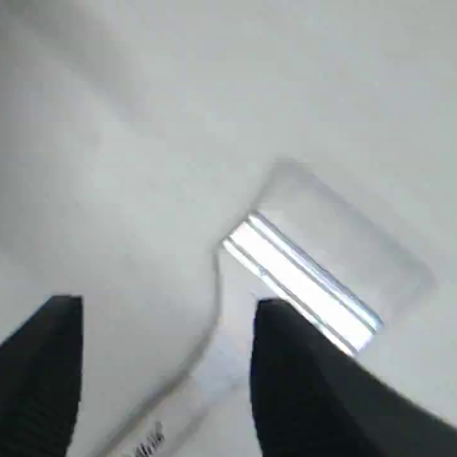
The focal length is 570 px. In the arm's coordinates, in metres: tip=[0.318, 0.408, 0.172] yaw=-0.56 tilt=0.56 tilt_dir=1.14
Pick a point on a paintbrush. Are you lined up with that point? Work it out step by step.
Paintbrush: pixel (302, 279)
Going straight down, the gripper lands at: (187, 326)
Error right in the image ≈ 0.064 m
Error up in the image ≈ 0.027 m
Image right, in the arm's axes = (cos(yaw), sin(yaw)) = (cos(-0.56), sin(-0.56)) = (0.847, -0.531)
Image up, in the arm's axes = (-sin(yaw), cos(yaw)) = (0.531, 0.847)
Move = error right · image right + error up · image up = 0.064 · (0.847, -0.531) + 0.027 · (0.531, 0.847) = (0.069, -0.011) m
Target = tip + move = (0.318, 0.408) + (0.069, -0.011) = (0.387, 0.397) m
Length of the move = √(0.069² + (-0.011)²) = 0.070 m
Lined up (within 0.02 m)? 0.070 ≥ 0.02, so no
